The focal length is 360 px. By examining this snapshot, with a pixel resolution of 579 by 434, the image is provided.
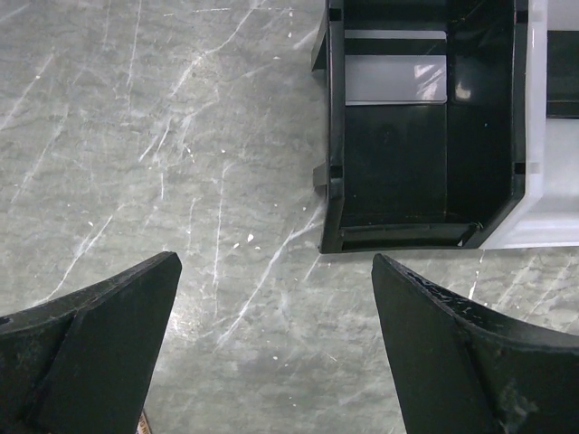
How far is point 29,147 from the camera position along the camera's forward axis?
10.77 inches

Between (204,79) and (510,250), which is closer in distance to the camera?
(204,79)

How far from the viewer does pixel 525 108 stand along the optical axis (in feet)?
0.69

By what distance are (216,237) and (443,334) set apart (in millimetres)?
218

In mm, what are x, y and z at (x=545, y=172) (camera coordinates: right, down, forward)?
(214, -39, 292)

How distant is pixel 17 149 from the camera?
27.3 centimetres

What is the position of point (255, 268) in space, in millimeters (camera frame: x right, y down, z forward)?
(-27, 39, 288)

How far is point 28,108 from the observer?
27.2 centimetres

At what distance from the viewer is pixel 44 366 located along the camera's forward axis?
2.85 inches

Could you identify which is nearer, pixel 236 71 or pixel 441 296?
pixel 441 296

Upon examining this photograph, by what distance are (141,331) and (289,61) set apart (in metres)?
0.23

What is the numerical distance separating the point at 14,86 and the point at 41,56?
0.101 feet

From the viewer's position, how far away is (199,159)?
0.28 metres

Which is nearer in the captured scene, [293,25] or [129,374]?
[129,374]

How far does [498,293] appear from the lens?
299 millimetres

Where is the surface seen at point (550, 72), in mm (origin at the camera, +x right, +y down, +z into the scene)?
(211, -118, 282)

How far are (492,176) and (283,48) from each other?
181 mm

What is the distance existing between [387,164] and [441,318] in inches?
8.21

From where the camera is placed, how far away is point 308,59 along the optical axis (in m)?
0.28

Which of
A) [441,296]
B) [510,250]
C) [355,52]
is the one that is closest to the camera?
[441,296]

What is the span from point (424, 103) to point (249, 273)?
196mm

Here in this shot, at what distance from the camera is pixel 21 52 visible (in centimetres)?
26.9

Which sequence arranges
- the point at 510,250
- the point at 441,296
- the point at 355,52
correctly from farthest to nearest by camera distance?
the point at 510,250, the point at 355,52, the point at 441,296
